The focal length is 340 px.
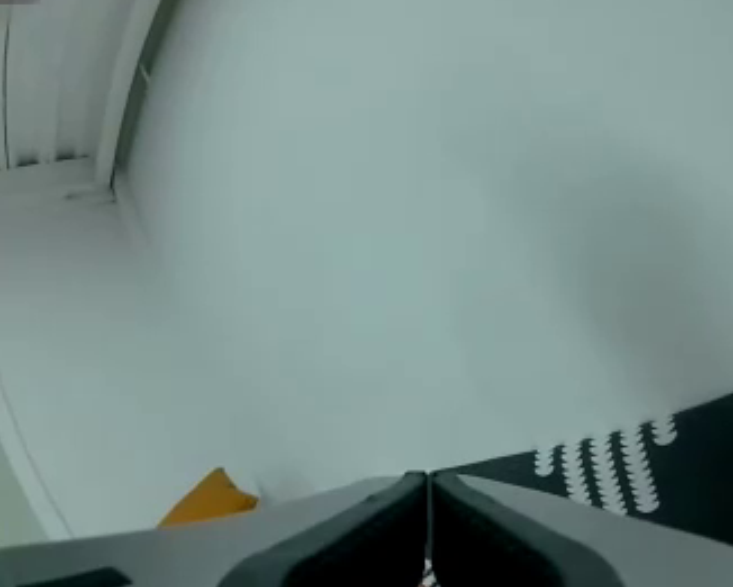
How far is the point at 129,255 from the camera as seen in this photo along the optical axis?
188.7 cm

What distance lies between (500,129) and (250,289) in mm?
961

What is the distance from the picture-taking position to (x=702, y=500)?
0.372 m

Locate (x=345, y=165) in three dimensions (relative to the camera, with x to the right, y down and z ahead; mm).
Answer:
(-59, -325, 845)

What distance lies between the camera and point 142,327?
5.763ft

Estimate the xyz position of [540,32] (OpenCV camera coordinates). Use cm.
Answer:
(30.6, -49.9, 49.4)

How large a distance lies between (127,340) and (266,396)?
0.979 metres

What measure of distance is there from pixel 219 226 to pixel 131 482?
4.283 ft

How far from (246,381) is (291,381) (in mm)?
326

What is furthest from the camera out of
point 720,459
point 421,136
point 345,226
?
point 345,226

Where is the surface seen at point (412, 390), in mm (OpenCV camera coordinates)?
(116, 253, 857)

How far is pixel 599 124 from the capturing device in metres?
0.473

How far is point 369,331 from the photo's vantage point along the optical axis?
90.2cm

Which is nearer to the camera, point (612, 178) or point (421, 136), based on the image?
point (612, 178)

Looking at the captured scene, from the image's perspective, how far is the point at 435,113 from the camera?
0.669 metres

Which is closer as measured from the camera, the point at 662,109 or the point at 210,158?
the point at 662,109

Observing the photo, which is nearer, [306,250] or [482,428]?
[482,428]

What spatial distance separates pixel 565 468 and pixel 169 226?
180.3 centimetres

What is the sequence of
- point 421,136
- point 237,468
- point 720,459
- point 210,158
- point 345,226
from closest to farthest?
1. point 720,459
2. point 421,136
3. point 345,226
4. point 210,158
5. point 237,468

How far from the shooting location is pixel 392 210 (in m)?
0.785

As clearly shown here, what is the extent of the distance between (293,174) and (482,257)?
0.605 meters

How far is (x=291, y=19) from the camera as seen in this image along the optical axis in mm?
872

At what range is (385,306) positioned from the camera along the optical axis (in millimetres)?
853
